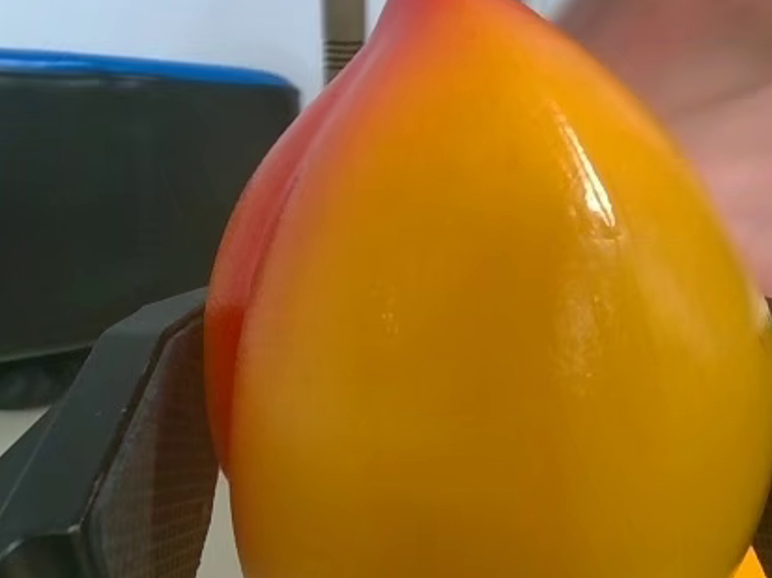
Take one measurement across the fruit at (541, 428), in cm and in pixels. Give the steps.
True span ≈ 6.2 cm
Edges: (238, 207), (735, 570)
Apparent span = sqrt((735 - 238)^2 + (570 - 207)^2) = 615 px
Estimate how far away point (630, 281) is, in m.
0.062
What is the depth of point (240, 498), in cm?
7.1
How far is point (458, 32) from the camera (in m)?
0.068
